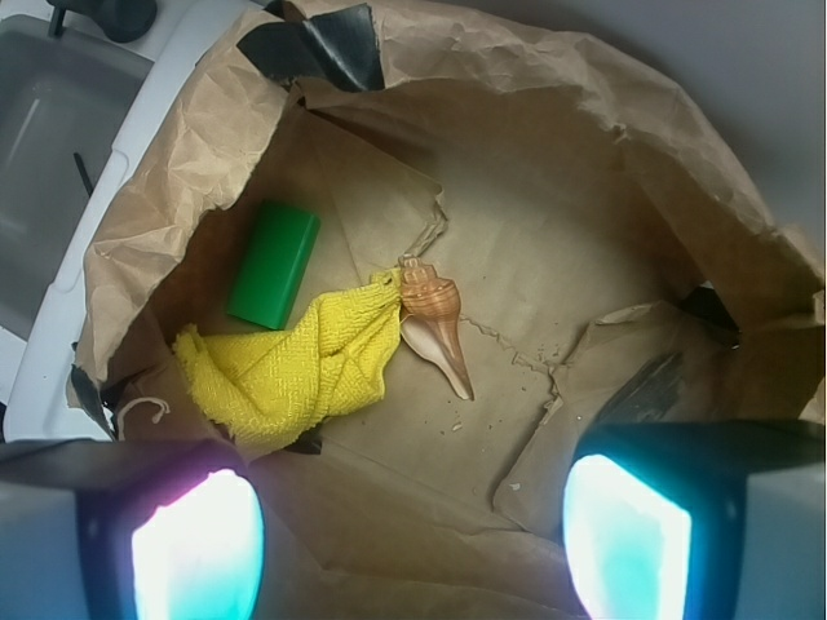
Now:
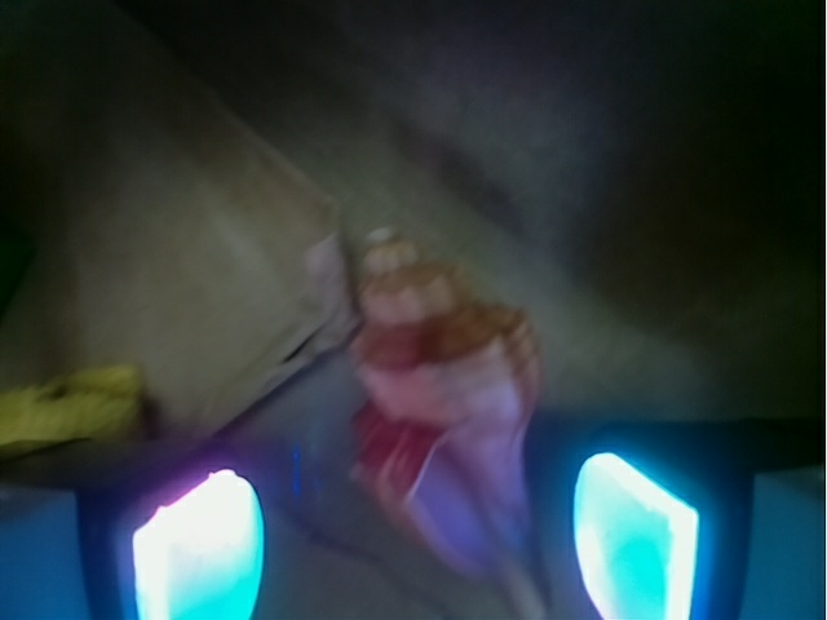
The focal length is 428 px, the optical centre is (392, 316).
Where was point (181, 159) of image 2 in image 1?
[366, 173]
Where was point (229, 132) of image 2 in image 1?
[382, 161]
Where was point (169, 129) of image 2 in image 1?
[360, 163]
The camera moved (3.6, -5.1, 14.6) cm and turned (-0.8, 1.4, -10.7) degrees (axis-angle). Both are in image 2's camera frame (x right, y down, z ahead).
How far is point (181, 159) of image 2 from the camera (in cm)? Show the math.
Same point in image 1: (366, 173)
Lens distortion: small
With the camera's turn undone = (366, 173) rotated by (0.8, -1.4, 10.7) degrees = (383, 163)
Parallax in x = 383 - 181 = 202 px
Pixels from centre = 383 - 392 = -9 px
Depth = (focal length · move right - pixels from centre · move ahead) / parallax = (428 · 3.6 - (-9) · 14.6) / 202 = (1540.8 - (-131.4)) / 202 = 1672.2 / 202 = 8.3 cm
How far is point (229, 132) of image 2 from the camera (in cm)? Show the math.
Same point in image 1: (382, 161)
Lens distortion: small
With the camera's turn undone = (382, 161) rotated by (0.8, -1.4, 10.7) degrees = (401, 154)
Parallax in x = 401 - 229 = 172 px
Pixels from centre = 401 - 392 = 9 px
Depth = (focal length · move right - pixels from centre · move ahead) / parallax = (428 · 3.6 - 9 · 14.6) / 172 = (1540.8 - 131.4) / 172 = 1409.4 / 172 = 8.2 cm
